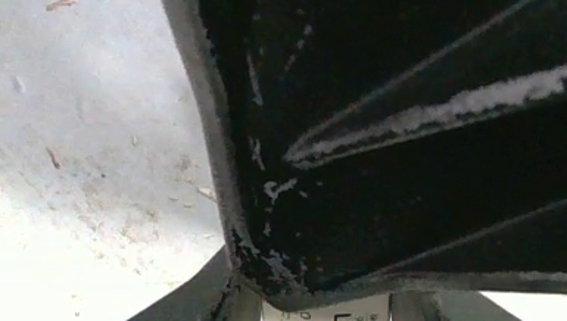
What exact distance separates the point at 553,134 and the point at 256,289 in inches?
1.94

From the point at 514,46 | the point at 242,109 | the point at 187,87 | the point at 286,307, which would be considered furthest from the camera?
the point at 187,87

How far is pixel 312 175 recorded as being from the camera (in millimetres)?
72

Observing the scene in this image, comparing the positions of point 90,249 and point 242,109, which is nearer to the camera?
point 242,109

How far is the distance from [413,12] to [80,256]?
5.28 inches

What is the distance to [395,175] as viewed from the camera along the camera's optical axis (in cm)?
6.8

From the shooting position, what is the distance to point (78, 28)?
0.493ft

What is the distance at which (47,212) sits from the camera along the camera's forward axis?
16.5 centimetres

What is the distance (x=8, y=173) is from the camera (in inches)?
6.45

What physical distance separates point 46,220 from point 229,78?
116 mm

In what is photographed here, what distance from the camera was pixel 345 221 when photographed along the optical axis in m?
0.075

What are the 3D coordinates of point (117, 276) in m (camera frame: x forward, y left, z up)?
(0.166, 0.042, -0.030)

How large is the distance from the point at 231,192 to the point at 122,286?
0.099m

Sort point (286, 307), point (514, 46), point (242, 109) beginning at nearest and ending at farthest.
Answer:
1. point (514, 46)
2. point (242, 109)
3. point (286, 307)

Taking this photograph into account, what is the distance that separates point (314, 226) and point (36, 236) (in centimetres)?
11.2

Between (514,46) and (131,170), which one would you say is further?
(131,170)

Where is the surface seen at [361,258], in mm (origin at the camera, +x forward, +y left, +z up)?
(79, -10, -12)

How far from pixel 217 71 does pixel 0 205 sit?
0.123m

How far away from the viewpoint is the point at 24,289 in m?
0.172

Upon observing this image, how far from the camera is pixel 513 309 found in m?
0.090

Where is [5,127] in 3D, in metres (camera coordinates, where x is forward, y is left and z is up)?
(0.160, 0.068, 0.008)

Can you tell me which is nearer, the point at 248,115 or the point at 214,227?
the point at 248,115

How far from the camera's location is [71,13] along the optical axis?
0.150m
